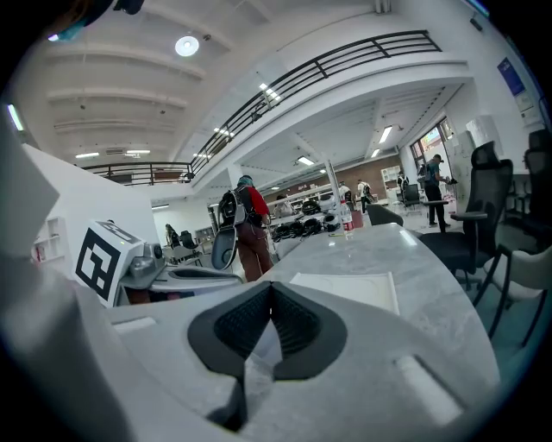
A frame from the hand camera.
Please tell me the depth of the spot at pixel (316, 210) as seen from the camera. Report lengths in meters. Answer: Looking through the camera, the spot at pixel (316, 210) is about 2.26 m away.
is the spot at pixel (194, 274) closer than 0.1 m to the camera
Answer yes or no. Answer: No
Along the viewing direction, how far away is the spot at pixel (299, 142)? Report lengths in meters. Answer: The spot at pixel (299, 142) appears at a camera distance of 2.99 m.
Is the gap between the camera and the spot at pixel (254, 145) smaller than 4.6 m? Answer yes or no. Answer: Yes
Kindly provide the distance between the spot at pixel (299, 142) and the spot at pixel (254, 145). Report lengths in meters. Answer: A string stretched from the spot at pixel (299, 142) to the spot at pixel (254, 145) would measure 1.25 m.
Between the spot at pixel (194, 274) and the spot at pixel (316, 210), what's the distance? Report lengths in meters. Answer: The Euclidean distance from the spot at pixel (194, 274) to the spot at pixel (316, 210) measures 2.28 m.
i need the depth for the spot at pixel (360, 224)
Report lengths in meters. Answer: The estimated depth of the spot at pixel (360, 224) from the camera is 2.31 m.
What's the depth to the spot at pixel (323, 125)? Report lengths in meters. Answer: The camera sees the spot at pixel (323, 125) at a depth of 2.55 m.
